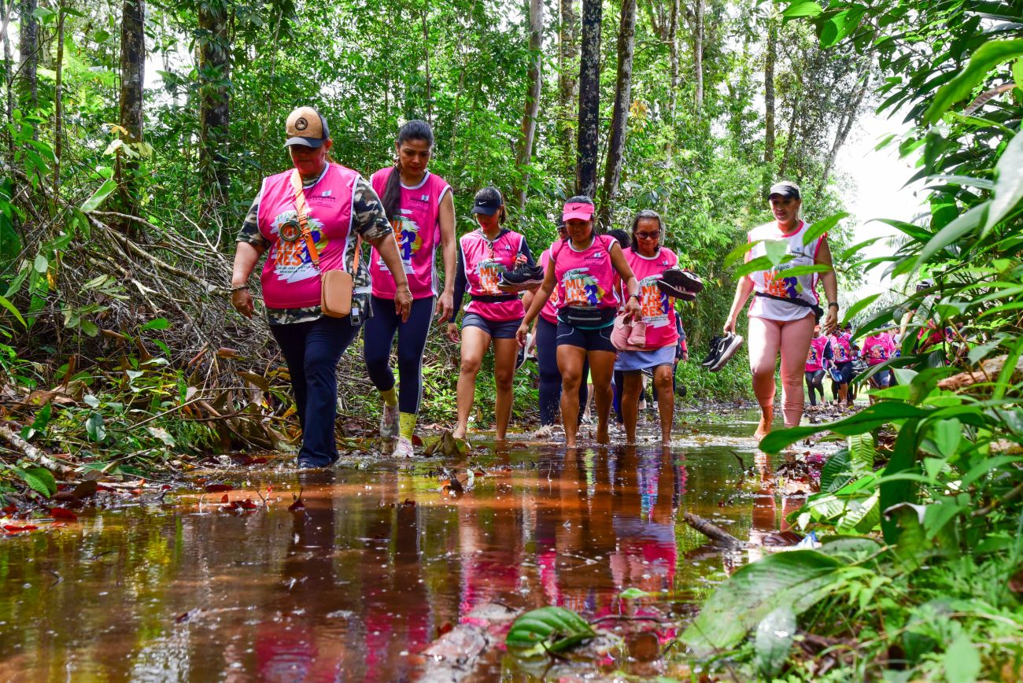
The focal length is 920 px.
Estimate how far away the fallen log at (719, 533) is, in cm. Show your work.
Endpoints: (683, 513), (743, 548)
Physical size ≈ 24.3 cm
Size in pixels = √((743 - 683)² + (548 - 513)²) = 69 px
Depth = focal length × physical size / size in pixels = 920 × 24.3 / 69 = 324.0 cm
